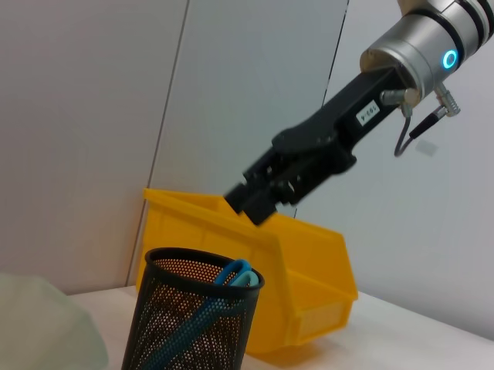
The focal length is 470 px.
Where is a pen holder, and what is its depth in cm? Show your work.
Position in the image: (191, 323)
Edges: (136, 305), (249, 328)
Size in pixels = sqrt((249 - 136)**2 + (328 - 305)**2) = 115 px
Physical size ~ 7.5 cm
Distance from the camera = focal length * physical size / size in pixels = 470 * 7.5 / 115 = 30.7 cm
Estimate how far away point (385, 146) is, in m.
0.81
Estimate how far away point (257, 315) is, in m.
0.43
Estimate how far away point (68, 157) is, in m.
0.46
